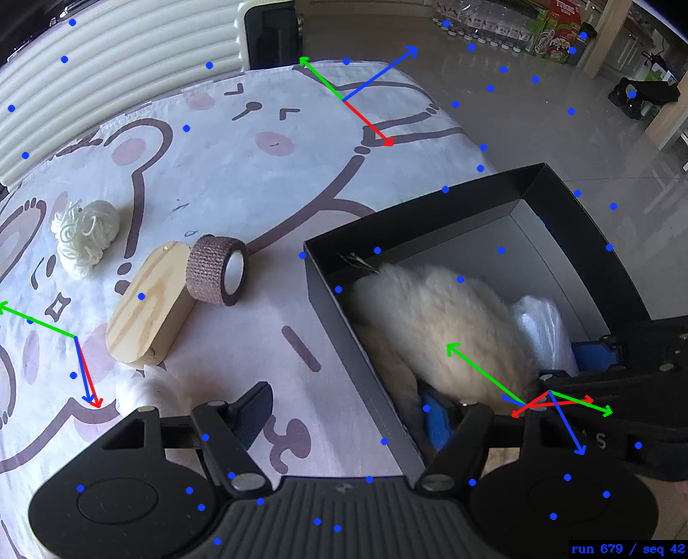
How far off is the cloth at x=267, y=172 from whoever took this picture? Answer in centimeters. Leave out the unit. 25.3
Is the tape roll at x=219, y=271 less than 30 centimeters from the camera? Yep.
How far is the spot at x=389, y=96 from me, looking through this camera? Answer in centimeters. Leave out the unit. 30.9
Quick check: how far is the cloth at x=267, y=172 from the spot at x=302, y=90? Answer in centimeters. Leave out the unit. 14.5
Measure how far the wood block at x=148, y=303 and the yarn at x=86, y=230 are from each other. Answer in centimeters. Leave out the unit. 9.7
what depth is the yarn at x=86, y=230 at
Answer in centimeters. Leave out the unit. 18.8
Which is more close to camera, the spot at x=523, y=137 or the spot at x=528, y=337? spot at x=528, y=337
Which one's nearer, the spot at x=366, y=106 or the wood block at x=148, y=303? wood block at x=148, y=303
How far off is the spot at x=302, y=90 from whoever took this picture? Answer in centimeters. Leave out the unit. 30.3
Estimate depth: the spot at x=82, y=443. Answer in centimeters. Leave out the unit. 16.5
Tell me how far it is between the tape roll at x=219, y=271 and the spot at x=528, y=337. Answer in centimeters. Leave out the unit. 17.6
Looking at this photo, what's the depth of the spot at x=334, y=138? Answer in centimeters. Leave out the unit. 27.2
